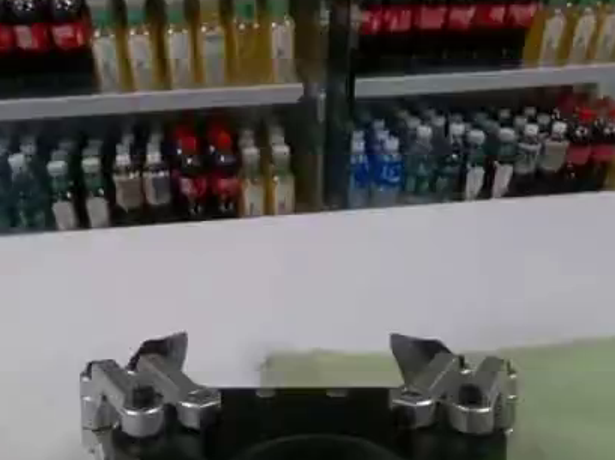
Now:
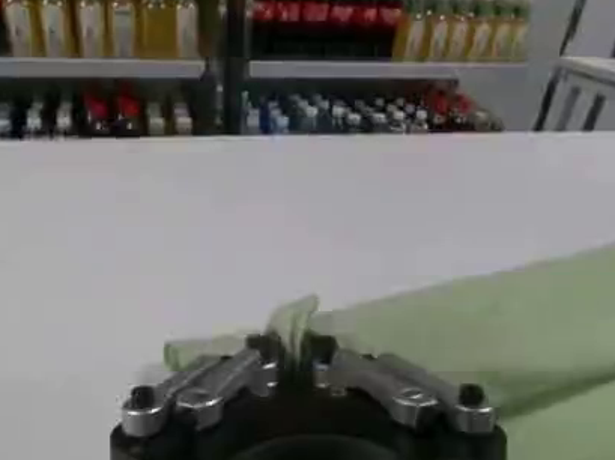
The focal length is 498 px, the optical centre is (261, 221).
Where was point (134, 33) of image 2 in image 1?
[225, 59]
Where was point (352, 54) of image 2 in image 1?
[474, 63]
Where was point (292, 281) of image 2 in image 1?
out of view
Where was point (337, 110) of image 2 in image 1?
[455, 127]
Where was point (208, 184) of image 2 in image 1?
[335, 300]
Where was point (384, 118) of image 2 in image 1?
[512, 133]
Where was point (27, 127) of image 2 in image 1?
[117, 164]
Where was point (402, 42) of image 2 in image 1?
[536, 43]
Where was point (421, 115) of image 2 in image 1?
[559, 127]
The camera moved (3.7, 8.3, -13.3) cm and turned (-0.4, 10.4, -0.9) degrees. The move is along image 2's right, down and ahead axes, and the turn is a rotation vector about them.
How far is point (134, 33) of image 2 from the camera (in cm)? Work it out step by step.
Same point in image 1: (225, 59)
Lens distortion: small
With the camera's turn undone = (225, 59) rotated by (0.4, -10.4, 0.9) degrees = (134, 49)
Parallax in y = 49 - 33 = 16 px
Pixels from centre = 49 - 221 = -172 px
Depth = (focal length * move down - pixels from centre * move ahead) / parallax = (498 * 8.3 - (-172) * (-13.3)) / 16 = (4133.4 - 2287.6) / 16 = 1845.8 / 16 = 115.4 cm
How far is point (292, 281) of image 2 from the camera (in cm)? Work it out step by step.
Same point in image 1: out of view, so can't triangulate
Depth ~ 33.6 cm
